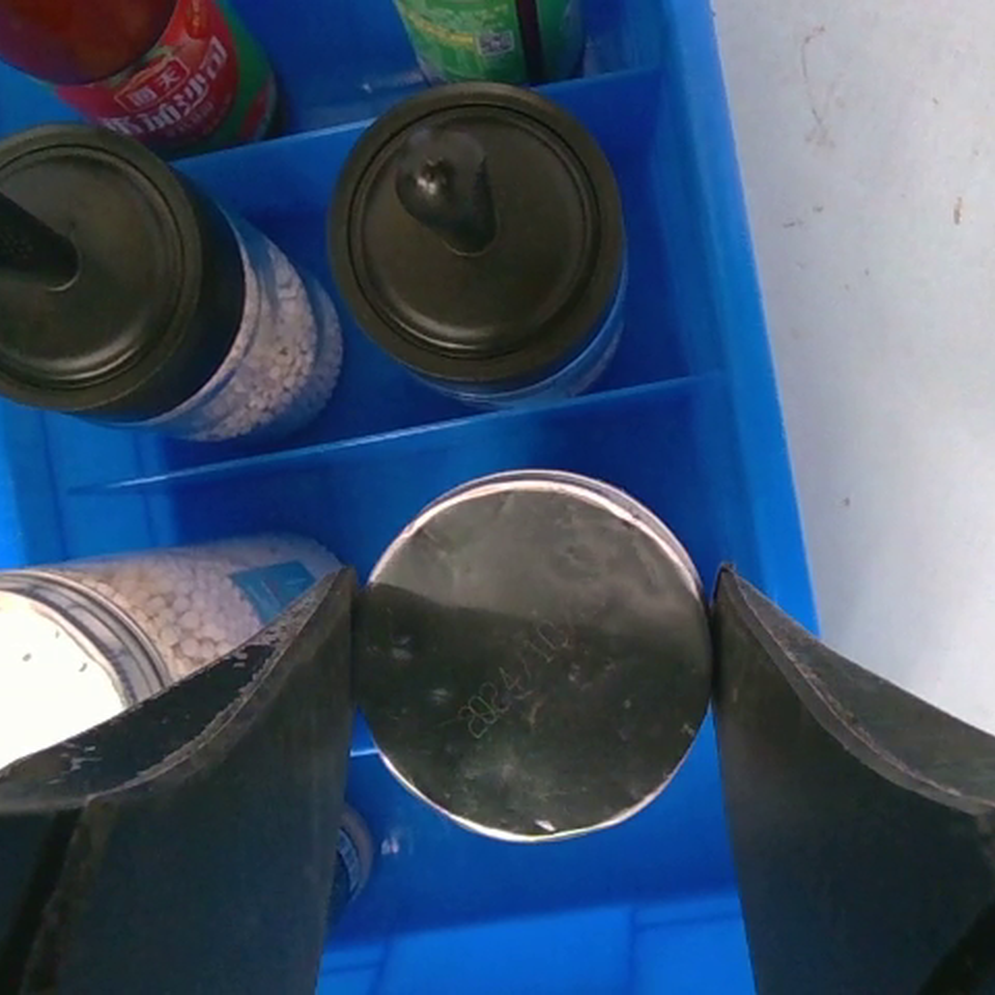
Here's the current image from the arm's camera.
> How deep is the short black-lidded spice jar at <475, 202> relative to the fingertips, in the gripper's pointing direction? Give it in centimetres. Digits only.
5.3
> Within 2cm, is the end effector aimed at the short black-lidded spice jar at <475, 202>? Yes or no?
No.
> To get my fingers lined up with the blue tray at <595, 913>, which way and how far do I move sideways? Give it in centimetres. Digits only. Count right as positive.
1.8
